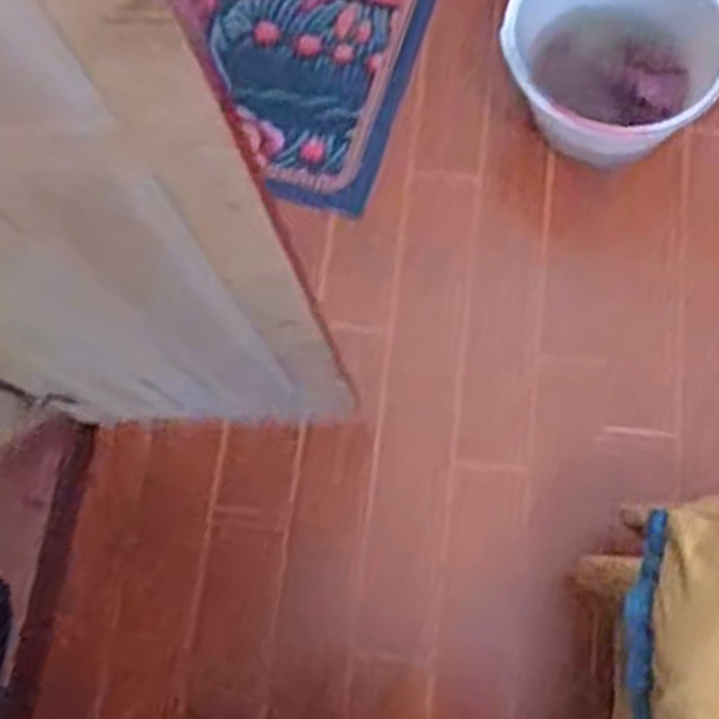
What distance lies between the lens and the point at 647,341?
54.35 inches

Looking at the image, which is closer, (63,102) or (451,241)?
(63,102)

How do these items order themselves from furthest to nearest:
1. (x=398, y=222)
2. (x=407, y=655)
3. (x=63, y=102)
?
(x=398, y=222) → (x=407, y=655) → (x=63, y=102)

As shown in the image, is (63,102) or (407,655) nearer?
(63,102)

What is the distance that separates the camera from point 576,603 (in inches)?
52.50

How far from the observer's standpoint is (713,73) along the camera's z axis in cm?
131.8

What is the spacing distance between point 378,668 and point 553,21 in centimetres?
83.7

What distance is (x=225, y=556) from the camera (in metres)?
1.388

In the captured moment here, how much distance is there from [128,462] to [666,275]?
2.421 feet

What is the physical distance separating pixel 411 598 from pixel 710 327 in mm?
519

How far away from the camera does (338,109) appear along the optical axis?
1.510 m

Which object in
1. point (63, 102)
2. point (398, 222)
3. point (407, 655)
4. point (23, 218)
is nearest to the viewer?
point (63, 102)

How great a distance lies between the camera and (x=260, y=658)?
1.352 metres

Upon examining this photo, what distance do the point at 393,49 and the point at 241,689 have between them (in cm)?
87.6

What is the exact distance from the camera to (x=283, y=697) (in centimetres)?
133.7

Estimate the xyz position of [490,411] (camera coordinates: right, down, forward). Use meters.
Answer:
(0.175, 0.067, 1.409)

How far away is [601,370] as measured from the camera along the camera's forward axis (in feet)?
4.540

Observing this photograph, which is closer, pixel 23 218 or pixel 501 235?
pixel 23 218

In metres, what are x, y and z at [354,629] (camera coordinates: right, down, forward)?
(-0.001, 0.328, 1.354)

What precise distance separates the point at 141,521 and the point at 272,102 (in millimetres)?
591

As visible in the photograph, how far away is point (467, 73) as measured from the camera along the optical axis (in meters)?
1.502

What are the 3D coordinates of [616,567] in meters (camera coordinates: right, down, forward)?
(0.291, 0.234, 1.202)

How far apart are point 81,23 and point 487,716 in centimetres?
104.3
